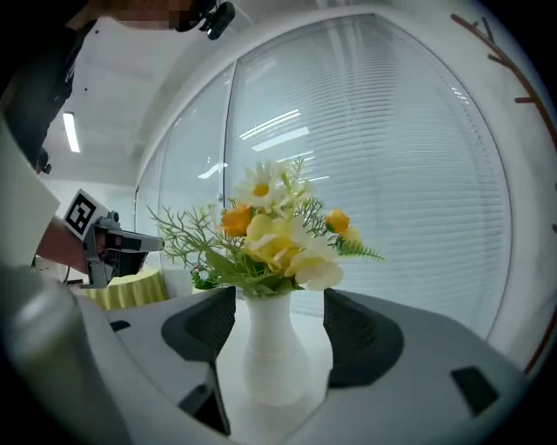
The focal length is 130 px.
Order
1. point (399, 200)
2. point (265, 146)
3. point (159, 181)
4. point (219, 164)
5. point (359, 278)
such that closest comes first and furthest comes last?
point (399, 200)
point (359, 278)
point (265, 146)
point (219, 164)
point (159, 181)

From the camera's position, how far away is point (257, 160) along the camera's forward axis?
1.481ft

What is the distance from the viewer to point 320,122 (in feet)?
1.103

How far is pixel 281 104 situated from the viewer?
401 millimetres

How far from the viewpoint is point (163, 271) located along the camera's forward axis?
35.91 inches

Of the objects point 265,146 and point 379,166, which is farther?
point 265,146

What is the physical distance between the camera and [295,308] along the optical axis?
392 millimetres

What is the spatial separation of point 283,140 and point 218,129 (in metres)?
0.443

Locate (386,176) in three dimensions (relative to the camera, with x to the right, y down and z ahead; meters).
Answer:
(0.265, -0.112, 0.261)

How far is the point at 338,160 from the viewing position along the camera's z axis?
31.8 centimetres

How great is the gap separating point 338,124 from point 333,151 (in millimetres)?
92

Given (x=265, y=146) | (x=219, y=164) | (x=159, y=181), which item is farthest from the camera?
(x=159, y=181)

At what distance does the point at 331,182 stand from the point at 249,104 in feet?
1.770

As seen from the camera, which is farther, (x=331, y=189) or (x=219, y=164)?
(x=219, y=164)

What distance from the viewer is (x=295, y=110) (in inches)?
14.75

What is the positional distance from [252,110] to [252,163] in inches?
10.74

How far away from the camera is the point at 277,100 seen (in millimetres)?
410

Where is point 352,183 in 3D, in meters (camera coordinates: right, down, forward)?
(0.188, -0.098, 0.303)

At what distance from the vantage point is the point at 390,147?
0.822 feet

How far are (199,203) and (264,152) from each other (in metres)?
0.437

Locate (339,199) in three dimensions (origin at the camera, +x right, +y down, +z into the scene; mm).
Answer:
(156, -59, 319)

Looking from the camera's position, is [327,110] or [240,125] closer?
[327,110]

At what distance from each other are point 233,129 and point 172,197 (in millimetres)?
674
